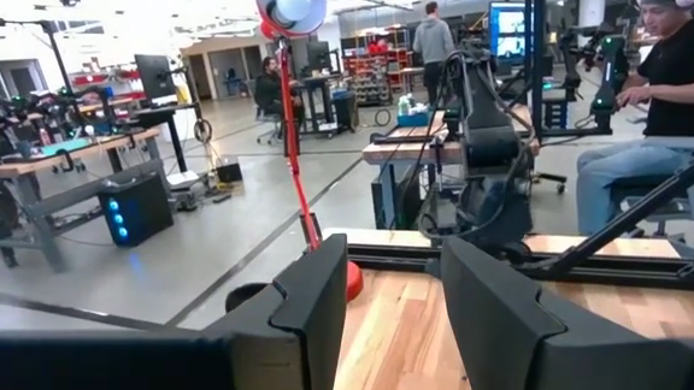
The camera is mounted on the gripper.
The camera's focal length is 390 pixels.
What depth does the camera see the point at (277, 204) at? Close to 391.4 cm.
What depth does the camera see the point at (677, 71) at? Close to 165.0 cm.
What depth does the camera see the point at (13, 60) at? Close to 411.8 cm.
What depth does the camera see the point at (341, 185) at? Close to 406.1 cm.
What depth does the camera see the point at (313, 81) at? Close to 554.3 cm.
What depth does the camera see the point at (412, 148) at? Close to 183.2 cm.
